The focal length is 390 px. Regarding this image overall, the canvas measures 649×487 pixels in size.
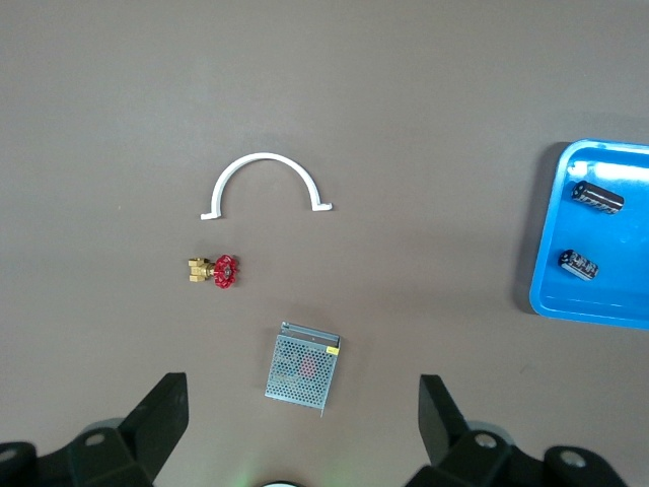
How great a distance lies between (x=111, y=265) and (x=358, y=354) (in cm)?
43.5

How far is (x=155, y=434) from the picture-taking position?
0.12 metres

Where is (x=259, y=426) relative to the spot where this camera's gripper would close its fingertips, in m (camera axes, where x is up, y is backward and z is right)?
(-0.250, -0.520, -0.110)

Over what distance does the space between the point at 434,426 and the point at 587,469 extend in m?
0.04

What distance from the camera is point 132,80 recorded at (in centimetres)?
59.3

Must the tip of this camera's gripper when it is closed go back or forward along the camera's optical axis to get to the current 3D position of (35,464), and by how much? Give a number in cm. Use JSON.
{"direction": "back", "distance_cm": 6.4}

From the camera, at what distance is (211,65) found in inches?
22.95

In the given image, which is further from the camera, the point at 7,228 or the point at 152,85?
the point at 7,228

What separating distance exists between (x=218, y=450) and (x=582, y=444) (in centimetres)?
62.7

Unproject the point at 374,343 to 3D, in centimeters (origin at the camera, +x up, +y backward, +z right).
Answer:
(-15.7, -64.6, 7.7)

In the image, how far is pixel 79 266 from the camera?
0.65m

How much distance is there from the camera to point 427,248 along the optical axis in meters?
0.61

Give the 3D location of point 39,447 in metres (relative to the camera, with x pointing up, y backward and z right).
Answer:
(-0.366, -0.714, -0.528)

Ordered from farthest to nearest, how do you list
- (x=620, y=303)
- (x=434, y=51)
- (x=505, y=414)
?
(x=505, y=414), (x=620, y=303), (x=434, y=51)

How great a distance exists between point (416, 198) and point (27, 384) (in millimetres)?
746

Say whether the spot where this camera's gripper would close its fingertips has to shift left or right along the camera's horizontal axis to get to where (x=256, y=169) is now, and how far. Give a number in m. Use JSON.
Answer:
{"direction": "left", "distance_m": 0.100}

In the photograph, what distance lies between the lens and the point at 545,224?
56.7 cm

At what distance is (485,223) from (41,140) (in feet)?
2.32

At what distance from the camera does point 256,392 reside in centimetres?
67.3

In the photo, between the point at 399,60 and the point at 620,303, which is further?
the point at 620,303

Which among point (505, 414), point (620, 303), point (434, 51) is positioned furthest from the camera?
point (505, 414)

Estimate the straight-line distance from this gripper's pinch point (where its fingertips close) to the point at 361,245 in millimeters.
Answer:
463

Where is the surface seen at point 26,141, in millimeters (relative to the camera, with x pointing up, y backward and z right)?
(169, -617, -477)

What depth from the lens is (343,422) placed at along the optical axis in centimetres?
67.4

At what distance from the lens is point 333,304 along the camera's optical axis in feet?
2.09

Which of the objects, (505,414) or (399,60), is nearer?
(399,60)

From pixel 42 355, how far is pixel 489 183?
802mm
